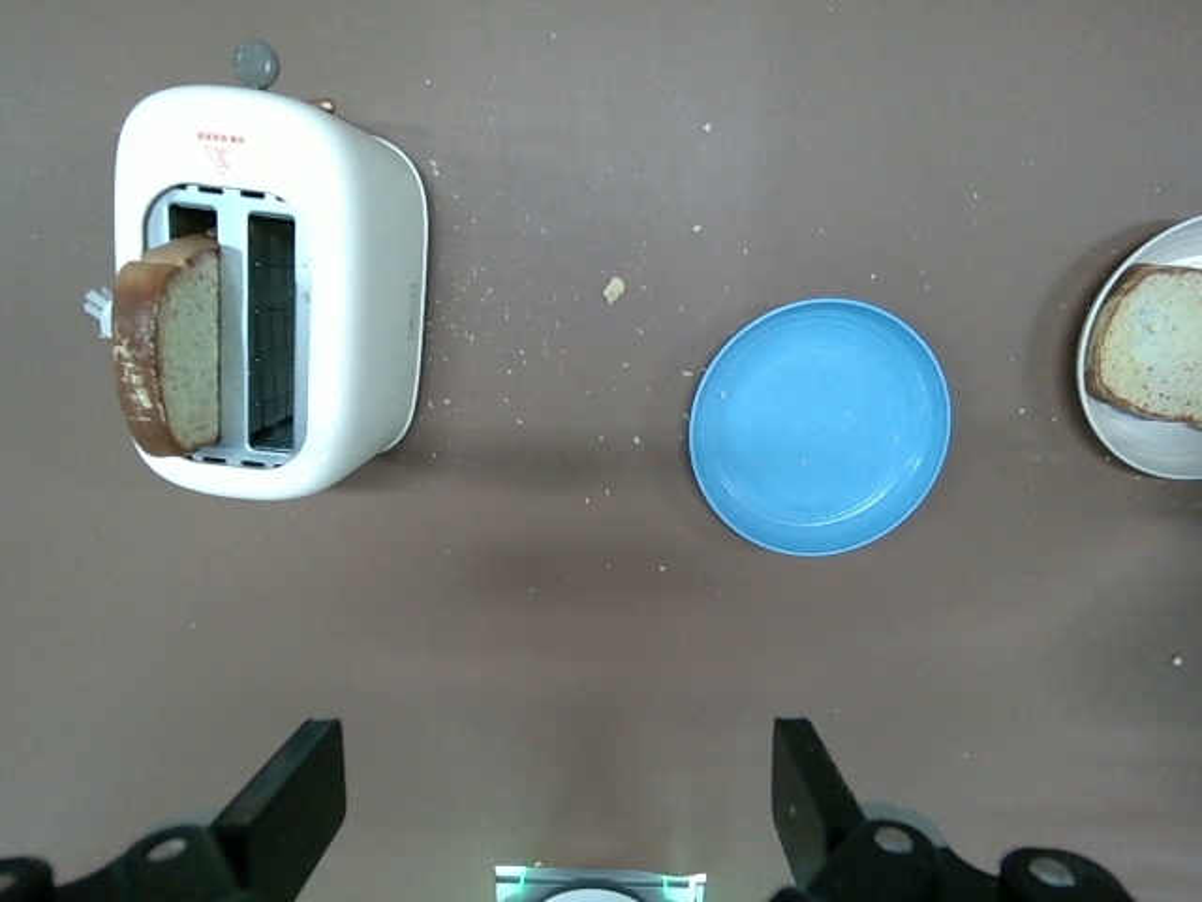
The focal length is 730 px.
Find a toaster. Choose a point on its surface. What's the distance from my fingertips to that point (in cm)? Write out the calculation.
Where the fingertips would meet: pixel (561, 734), depth ~ 16.4 cm
Toaster: pixel (310, 205), depth ~ 37.8 cm
Ahead = object depth - fingertip depth = 37.8 - 16.4 = 21.4 cm
Right of the fingertips ~ -14.4 cm
Down from the fingertips ~ -19.4 cm
Total distance = sqrt(ahead**2 + right**2 + down**2) = sqrt(21.4**2 + (-14.4)**2 + (-19.4)**2) = 32.3 cm
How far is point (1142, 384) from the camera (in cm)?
54.3
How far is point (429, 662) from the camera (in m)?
0.620
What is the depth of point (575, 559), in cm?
59.7
